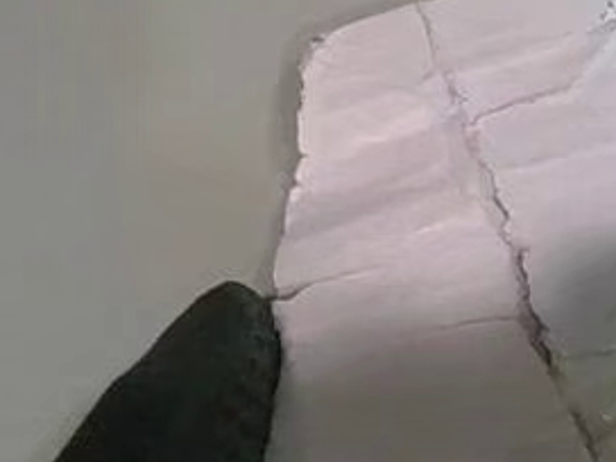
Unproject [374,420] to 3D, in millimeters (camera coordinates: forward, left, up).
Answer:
(98, -7, -20)

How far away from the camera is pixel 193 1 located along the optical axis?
13.6 cm

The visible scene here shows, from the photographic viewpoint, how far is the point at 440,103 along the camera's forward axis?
0.373ft

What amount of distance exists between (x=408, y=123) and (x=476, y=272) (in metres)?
0.02

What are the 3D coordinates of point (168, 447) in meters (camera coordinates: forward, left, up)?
(0.074, 0.011, -0.017)

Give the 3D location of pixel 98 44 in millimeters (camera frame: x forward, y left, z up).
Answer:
(135, 28, 26)

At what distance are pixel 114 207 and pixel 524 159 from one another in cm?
5.0

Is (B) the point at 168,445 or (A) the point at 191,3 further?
(A) the point at 191,3

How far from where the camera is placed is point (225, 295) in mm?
107

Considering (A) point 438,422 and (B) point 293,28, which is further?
(B) point 293,28

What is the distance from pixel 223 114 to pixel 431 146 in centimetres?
2.9

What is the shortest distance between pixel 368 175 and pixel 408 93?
0.041 feet

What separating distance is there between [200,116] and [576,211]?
0.05m

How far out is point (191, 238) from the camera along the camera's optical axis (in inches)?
4.43

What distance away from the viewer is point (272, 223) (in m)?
0.11

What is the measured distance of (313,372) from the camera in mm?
103

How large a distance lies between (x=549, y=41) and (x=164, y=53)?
53 mm

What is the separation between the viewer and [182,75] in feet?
0.42

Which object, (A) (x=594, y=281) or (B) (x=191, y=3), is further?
(B) (x=191, y=3)

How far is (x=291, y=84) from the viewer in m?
0.12

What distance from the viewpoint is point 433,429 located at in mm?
95
